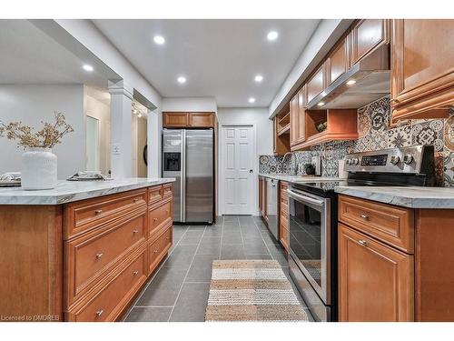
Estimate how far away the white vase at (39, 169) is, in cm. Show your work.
Edge pixels: (39, 148), (39, 189)
Real size ≈ 21.3 cm
Size in the image = 189 - 148 = 41 px
Focal length ≈ 230 px
Depth = focal length · real size / size in the image = 230 · 21.3 / 41 = 119.5 cm
